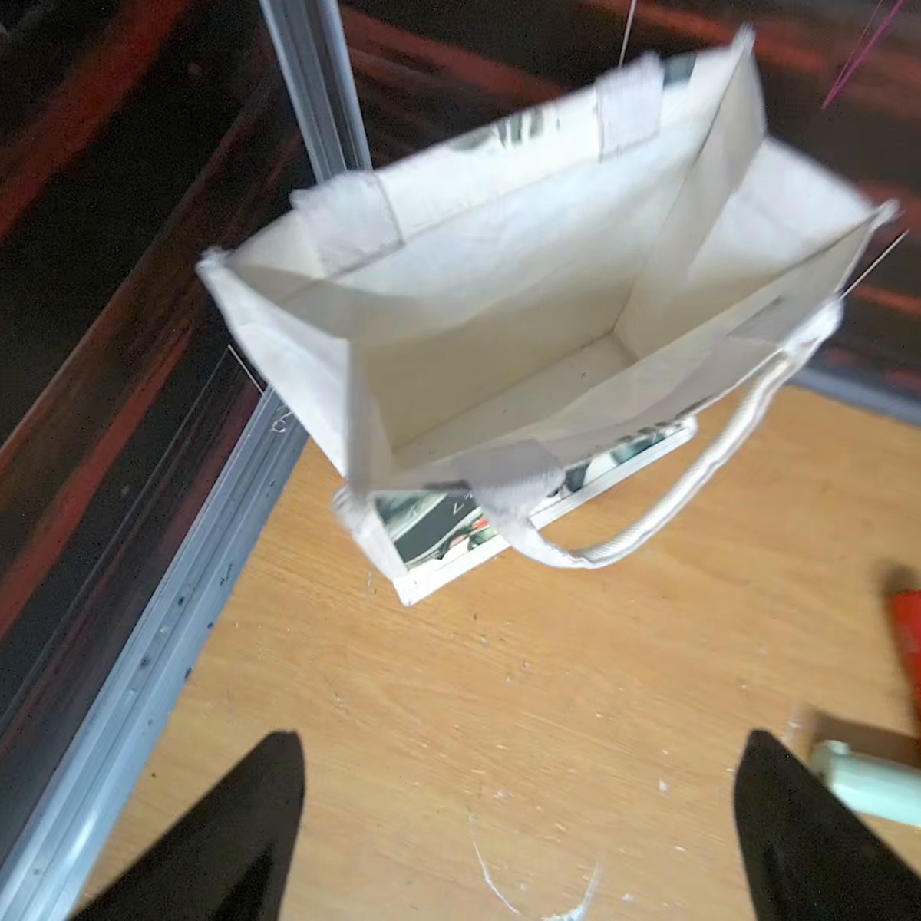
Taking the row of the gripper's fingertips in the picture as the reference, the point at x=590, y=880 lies below it.
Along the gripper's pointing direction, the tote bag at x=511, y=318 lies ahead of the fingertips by 30.6 cm.
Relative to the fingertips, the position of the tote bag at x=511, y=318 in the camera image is higher.
